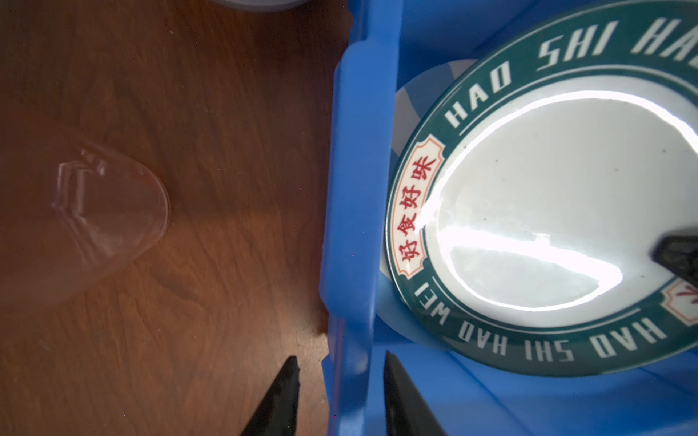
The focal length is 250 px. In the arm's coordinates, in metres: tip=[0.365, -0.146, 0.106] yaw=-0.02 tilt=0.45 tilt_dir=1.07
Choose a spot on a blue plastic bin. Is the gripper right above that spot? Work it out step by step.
Blue plastic bin: at (522, 409)
Spot straight below the gripper: (341, 368)
Offset right in the picture ≈ 0.112 m
Offset up in the picture ≈ -0.052 m
Picture right, in the arm's axes = (cos(yaw), sin(yaw)) = (cos(-0.02), sin(-0.02)) = (1.000, -0.020)
Picture up, in the arm's axes = (-sin(yaw), cos(yaw)) = (0.020, 1.000)
Move = offset right · picture right + offset up · picture up = 0.112 · (1.000, -0.020) + (-0.052) · (0.020, 1.000) = (0.111, -0.054) m
Goal = tip + move = (0.365, -0.146) + (0.111, -0.054) = (0.476, -0.200) m
Length of the move = √(0.111² + (-0.054)²) = 0.123 m
Lined up (within 0.02 m)? 0.123 ≥ 0.02, so no
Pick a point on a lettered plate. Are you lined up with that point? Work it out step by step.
Lettered plate: at (546, 180)
Spot straight below the gripper: (341, 368)
Offset right in the picture ≈ 0.134 m
Offset up in the picture ≈ 0.073 m
Picture right, in the arm's axes = (cos(yaw), sin(yaw)) = (cos(-0.02), sin(-0.02)) = (1.000, -0.020)
Picture up, in the arm's axes = (-sin(yaw), cos(yaw)) = (0.020, 1.000)
Move = offset right · picture right + offset up · picture up = 0.134 · (1.000, -0.020) + 0.073 · (0.020, 1.000) = (0.135, 0.070) m
Goal = tip + move = (0.365, -0.146) + (0.135, 0.070) = (0.500, -0.076) m
Length of the move = √(0.135² + 0.070²) = 0.152 m
Lined up (within 0.02 m)? 0.152 ≥ 0.02, so no
